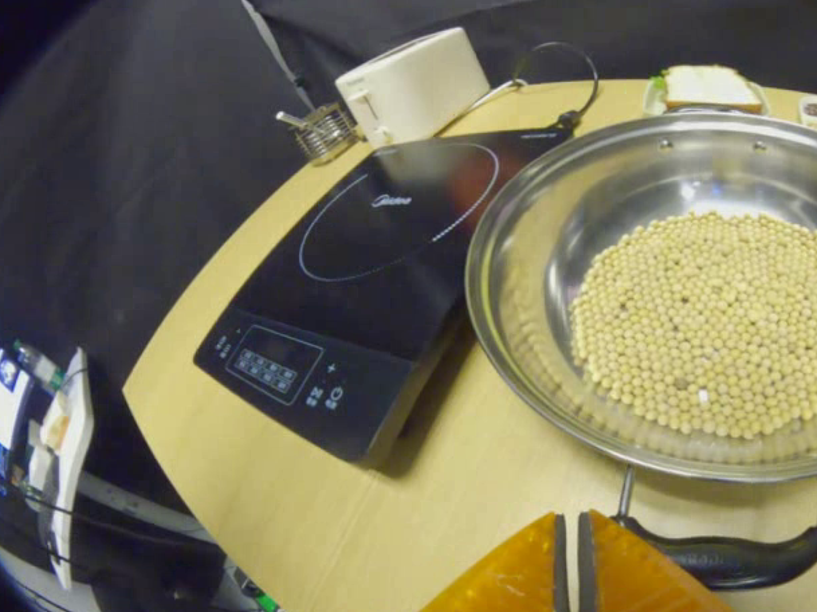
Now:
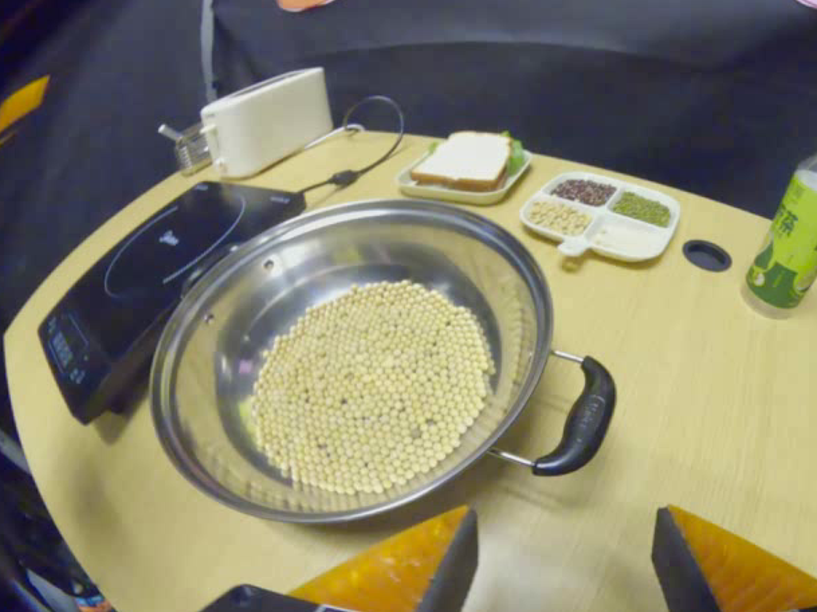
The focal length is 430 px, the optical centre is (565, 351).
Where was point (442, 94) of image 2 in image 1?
[603, 44]
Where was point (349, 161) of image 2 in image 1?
[553, 106]
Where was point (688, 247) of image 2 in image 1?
out of view
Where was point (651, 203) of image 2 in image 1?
out of view
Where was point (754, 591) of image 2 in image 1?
on the gripper
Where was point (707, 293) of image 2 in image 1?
out of view
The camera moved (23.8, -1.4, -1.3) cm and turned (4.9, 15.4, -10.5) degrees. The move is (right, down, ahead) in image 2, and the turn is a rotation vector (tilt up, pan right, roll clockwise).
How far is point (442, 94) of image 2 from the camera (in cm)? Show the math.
Same point in image 1: (603, 44)
Lens distortion: too large to triangulate
Depth: about 61.7 cm
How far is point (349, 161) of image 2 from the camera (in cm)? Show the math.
Same point in image 1: (553, 106)
Lens distortion: too large to triangulate
Depth: about 53.6 cm
